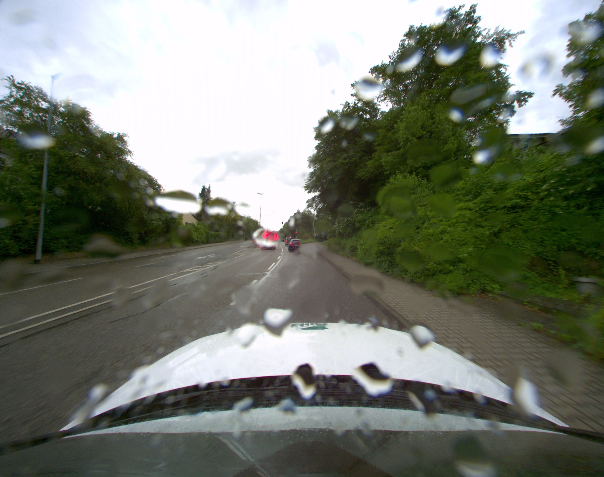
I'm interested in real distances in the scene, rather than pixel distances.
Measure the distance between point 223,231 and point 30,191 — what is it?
48.0 meters

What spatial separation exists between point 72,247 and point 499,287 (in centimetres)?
2151

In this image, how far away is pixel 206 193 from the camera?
61.7m

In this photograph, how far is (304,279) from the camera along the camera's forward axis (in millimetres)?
8412

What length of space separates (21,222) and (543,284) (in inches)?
812

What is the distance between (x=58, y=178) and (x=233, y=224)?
165 feet

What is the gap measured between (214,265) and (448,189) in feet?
40.8

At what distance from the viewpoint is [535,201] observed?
687cm

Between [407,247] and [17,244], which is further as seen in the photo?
[17,244]

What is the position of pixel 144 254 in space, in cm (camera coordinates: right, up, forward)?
(-1379, -144, 1923)

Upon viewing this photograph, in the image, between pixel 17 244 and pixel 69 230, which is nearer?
pixel 17 244

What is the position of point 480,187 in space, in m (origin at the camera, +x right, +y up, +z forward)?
(6.16, 1.73, 8.00)

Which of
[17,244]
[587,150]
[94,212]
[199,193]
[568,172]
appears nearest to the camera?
[587,150]

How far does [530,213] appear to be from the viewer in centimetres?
651

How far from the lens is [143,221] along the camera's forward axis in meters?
20.3

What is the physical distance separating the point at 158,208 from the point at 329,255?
19212 millimetres

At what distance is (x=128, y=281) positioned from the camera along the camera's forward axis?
27.2ft

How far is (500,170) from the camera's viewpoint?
867cm

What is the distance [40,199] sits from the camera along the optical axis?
39.2ft

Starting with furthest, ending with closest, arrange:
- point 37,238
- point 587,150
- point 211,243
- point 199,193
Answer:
point 199,193 > point 211,243 > point 37,238 > point 587,150

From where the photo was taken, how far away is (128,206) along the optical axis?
54.8 ft

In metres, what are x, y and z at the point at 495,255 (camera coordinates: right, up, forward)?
(5.54, -0.54, 6.61)
